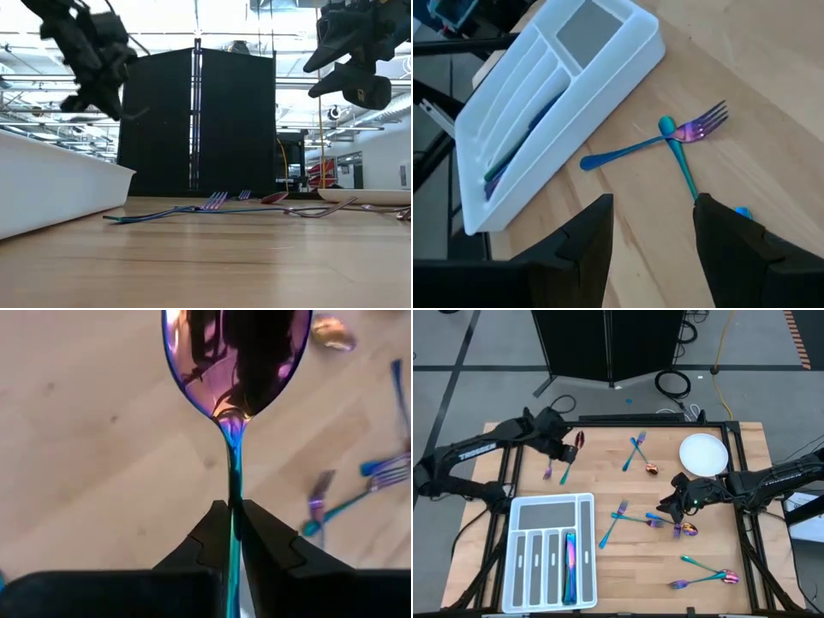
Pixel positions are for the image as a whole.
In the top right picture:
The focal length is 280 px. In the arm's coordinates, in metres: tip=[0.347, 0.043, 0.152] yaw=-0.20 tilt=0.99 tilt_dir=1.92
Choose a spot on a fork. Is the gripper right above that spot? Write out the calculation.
Fork: pixel (682, 133)
Where the gripper would land: (761, 244)
Error right in the picture: about -0.056 m
Error up in the picture: about 0.117 m
Picture right, in the arm's axes = (cos(yaw), sin(yaw)) = (cos(-0.20), sin(-0.20)) = (0.980, -0.199)
Picture up, in the arm's axes = (-sin(yaw), cos(yaw)) = (0.199, 0.980)
Move = error right * picture right + error up * picture up = -0.056 * (0.980, -0.199) + 0.117 * (0.199, 0.980) = (-0.032, 0.126) m
Target = tip + move = (0.347, 0.043) + (-0.032, 0.126) = (0.315, 0.169) m
Length of the move = sqrt((-0.032)^2 + 0.126^2) = 0.130 m
Lined up (within 0.02 m)? 0.130 >= 0.02, so no
